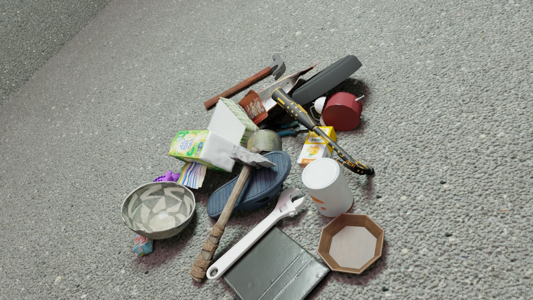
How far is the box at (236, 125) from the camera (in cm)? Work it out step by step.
Opposite edges: (215, 106), (258, 129)
Actual size ≈ 13.7 cm
Size in the image = √((258 - 215)² + (129 - 106)²) = 49 px
Focal length ≈ 380 px
Depth = focal length × actual size / size in the image = 380 × 13.7 / 49 = 106.2 cm
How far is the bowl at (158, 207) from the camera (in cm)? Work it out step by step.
Opposite edges: (121, 210), (195, 210)
Actual size ≈ 18.7 cm
Size in the image = 195 - 121 = 74 px
Depth = focal length × actual size / size in the image = 380 × 18.7 / 74 = 96.0 cm
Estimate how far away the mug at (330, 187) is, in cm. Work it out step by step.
Opposite edges: (315, 159), (340, 214)
Actual size ≈ 12.6 cm
Size in the image = √((340 - 315)² + (214 - 159)²) = 60 px
Depth = focal length × actual size / size in the image = 380 × 12.6 / 60 = 79.8 cm
